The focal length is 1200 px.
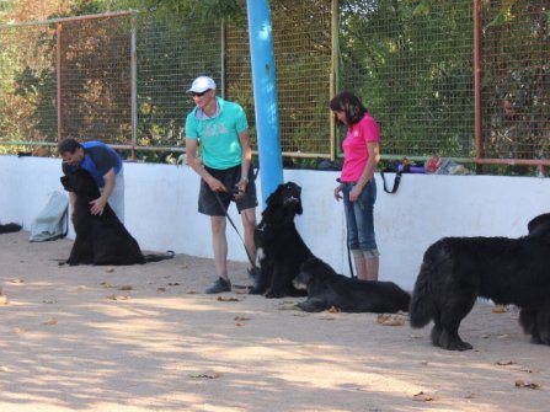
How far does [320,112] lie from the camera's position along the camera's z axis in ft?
41.3

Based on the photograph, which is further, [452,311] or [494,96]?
[494,96]

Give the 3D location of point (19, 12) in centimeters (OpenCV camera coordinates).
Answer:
(-785, -593, 3680)

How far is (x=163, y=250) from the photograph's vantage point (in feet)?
47.8

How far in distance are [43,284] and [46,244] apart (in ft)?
13.0

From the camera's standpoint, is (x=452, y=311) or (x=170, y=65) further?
(x=170, y=65)

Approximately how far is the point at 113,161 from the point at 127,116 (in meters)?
2.50

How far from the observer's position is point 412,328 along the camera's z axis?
8714 mm

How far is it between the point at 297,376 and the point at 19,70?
12.2 meters

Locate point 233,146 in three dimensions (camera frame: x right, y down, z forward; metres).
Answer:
(-0.39, -0.55, 11.23)

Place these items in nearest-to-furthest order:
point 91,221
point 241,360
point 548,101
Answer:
point 241,360, point 548,101, point 91,221

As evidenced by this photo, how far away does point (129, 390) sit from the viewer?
6.90 meters

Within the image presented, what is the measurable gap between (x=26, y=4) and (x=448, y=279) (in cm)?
2940

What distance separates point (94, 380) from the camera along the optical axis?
718 centimetres

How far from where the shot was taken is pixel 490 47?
1058cm

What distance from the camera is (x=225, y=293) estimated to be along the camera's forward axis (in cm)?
1108

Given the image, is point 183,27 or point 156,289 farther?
point 183,27

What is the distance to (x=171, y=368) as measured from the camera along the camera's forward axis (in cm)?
755

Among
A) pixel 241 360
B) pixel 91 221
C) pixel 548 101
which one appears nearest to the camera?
pixel 241 360

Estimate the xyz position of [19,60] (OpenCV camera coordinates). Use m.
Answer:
(-3.92, -2.23, 18.39)

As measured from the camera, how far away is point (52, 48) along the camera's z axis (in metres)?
17.4

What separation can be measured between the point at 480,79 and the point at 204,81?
8.28ft

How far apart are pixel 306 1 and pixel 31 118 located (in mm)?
6996
